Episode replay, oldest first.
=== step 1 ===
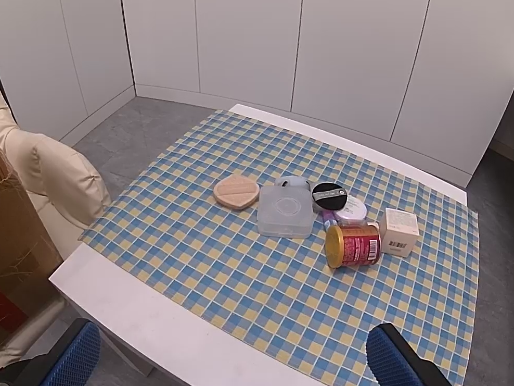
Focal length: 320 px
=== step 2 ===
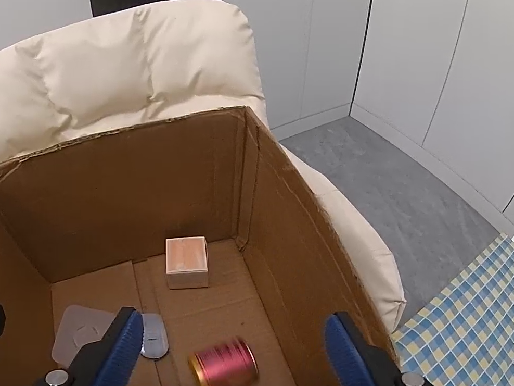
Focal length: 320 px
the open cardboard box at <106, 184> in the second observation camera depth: 32.0 cm
